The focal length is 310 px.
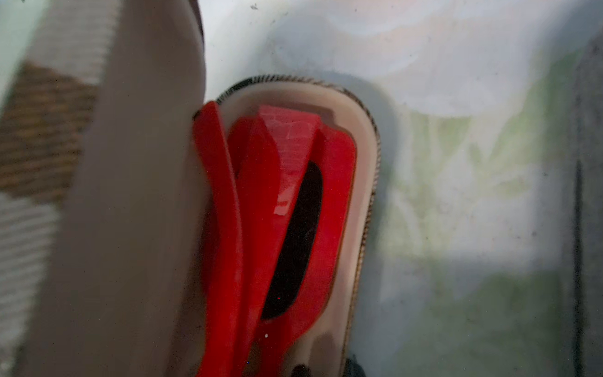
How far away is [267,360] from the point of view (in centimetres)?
8.5

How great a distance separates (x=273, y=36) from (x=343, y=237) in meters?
0.089

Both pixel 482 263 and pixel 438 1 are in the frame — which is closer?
pixel 482 263

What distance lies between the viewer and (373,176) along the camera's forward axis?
9.3cm

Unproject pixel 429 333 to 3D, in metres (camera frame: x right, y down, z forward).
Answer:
(0.040, 0.042, 0.092)

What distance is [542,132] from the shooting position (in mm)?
93

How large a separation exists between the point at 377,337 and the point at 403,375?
13 millimetres

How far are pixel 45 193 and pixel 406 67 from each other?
0.108 m

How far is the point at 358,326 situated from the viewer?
10.0 cm

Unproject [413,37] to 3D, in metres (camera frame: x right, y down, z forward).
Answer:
(0.042, -0.052, 0.114)

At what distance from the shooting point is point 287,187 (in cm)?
8.7

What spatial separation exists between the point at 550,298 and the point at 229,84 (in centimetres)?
13.5

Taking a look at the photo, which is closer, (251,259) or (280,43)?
(251,259)

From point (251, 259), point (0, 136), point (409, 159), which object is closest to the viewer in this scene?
point (0, 136)

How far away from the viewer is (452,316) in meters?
0.091

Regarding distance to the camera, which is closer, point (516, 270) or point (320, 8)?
point (516, 270)

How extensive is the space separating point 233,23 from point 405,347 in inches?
5.51

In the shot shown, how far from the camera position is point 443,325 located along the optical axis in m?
0.092

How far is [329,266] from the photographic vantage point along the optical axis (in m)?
0.090

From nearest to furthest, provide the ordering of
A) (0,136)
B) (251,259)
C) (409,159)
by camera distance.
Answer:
(0,136) < (251,259) < (409,159)

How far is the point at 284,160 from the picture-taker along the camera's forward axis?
0.292 ft

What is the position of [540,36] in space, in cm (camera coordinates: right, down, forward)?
(7.9, -4.7, 9.9)

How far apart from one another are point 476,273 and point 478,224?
1.4 centimetres
